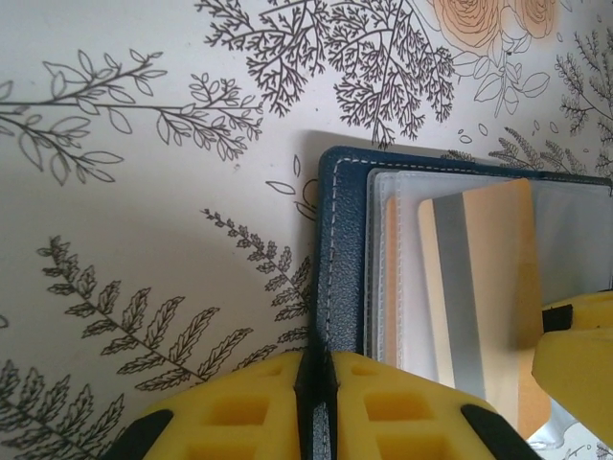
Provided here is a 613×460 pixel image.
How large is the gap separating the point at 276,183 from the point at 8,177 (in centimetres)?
5.0

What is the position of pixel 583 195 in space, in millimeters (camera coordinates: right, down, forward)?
(112, -15, 151)

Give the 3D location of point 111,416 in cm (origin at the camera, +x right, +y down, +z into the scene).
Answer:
(-3.9, 3.6, 7.2)

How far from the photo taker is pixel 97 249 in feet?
0.229

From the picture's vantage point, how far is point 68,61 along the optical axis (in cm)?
6.6

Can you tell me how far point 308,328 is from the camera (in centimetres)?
9.4

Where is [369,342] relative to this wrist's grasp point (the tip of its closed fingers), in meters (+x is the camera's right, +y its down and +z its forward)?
(0.014, -0.005, 0.003)

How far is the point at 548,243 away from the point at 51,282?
15.2 cm

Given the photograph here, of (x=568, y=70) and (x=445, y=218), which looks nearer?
(x=445, y=218)

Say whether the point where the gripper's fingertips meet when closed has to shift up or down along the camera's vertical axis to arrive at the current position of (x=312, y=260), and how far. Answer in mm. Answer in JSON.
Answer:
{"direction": "up", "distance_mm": 27}

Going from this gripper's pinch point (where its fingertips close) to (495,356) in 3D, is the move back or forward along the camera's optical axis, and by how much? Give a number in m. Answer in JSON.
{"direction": "forward", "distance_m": 0.020}

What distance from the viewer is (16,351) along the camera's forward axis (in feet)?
0.210

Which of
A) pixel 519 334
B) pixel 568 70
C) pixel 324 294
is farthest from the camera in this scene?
pixel 568 70

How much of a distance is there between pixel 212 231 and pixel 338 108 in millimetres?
45

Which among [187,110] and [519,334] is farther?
[519,334]

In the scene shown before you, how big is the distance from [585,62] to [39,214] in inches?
8.23

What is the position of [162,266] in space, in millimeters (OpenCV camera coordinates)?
(-30, 7, 76)

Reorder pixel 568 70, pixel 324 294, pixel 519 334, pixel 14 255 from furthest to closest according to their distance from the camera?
pixel 568 70 → pixel 519 334 → pixel 324 294 → pixel 14 255

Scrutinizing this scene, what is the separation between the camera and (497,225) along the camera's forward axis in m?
0.114

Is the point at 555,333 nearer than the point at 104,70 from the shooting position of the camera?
No

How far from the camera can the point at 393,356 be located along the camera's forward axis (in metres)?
0.097

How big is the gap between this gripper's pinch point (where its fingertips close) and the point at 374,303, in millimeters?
22

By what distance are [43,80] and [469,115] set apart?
0.384 feet

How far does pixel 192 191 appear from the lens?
78 mm

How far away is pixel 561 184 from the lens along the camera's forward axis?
142 millimetres

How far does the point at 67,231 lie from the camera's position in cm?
6.7

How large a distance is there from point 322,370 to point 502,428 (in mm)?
44
